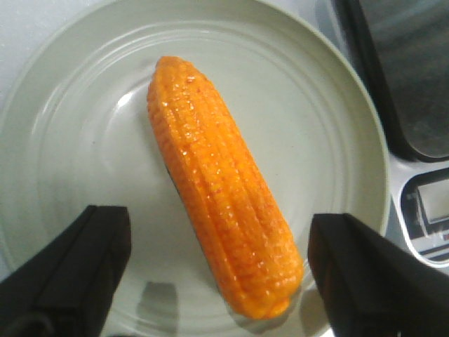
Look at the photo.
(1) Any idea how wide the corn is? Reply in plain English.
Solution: Around 39 millimeters, I'd say.
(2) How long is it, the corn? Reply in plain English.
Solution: That's around 137 millimeters.
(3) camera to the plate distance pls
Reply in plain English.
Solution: Close to 186 millimeters.
